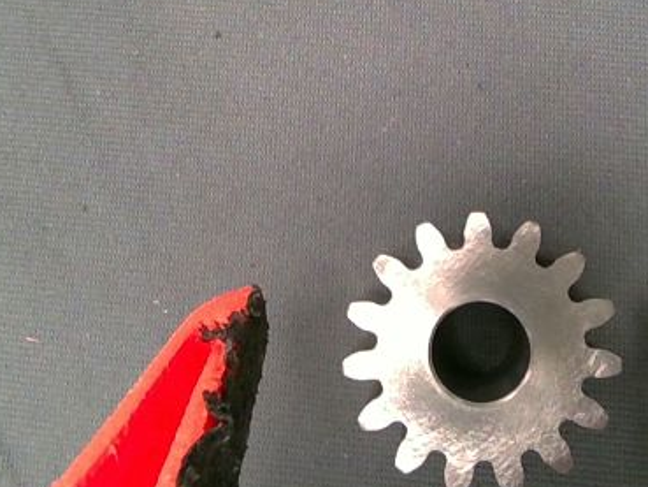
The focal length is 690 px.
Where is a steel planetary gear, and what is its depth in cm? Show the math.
Pixel: (468, 431)
Endpoints: (353, 354), (613, 354)
Span in the image = 613 - 353 = 260 px
True span: about 4.4 cm
Depth = focal length * true span / span in the image = 690 * 4.4 / 260 = 11.7 cm
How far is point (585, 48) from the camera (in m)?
0.127
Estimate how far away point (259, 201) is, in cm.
12.6
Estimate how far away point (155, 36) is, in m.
0.131
